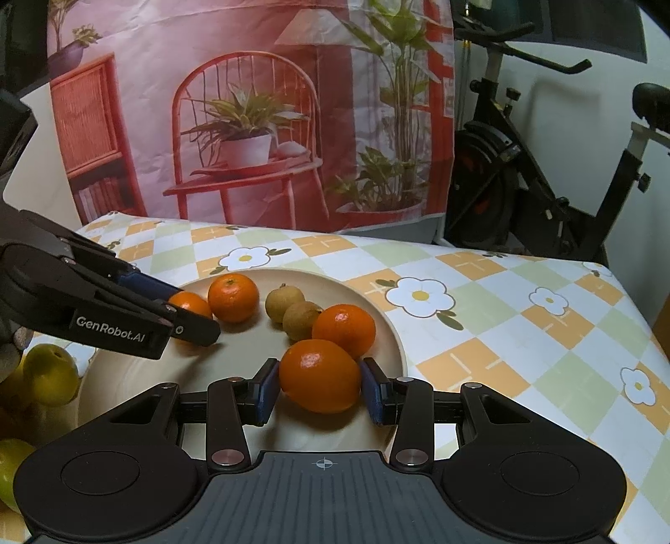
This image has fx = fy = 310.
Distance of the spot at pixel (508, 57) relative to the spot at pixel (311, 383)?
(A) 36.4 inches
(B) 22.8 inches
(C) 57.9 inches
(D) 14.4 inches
C
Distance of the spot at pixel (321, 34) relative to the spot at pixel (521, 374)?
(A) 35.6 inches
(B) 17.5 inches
A
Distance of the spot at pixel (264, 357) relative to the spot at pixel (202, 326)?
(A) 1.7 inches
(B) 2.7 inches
A
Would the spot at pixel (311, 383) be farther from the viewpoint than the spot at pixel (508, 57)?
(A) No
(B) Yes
A
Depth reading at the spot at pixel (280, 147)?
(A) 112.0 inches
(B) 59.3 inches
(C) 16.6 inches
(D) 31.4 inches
D
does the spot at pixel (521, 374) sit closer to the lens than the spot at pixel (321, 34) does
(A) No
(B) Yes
B
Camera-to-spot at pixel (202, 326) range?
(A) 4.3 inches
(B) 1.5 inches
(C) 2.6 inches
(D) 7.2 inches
D
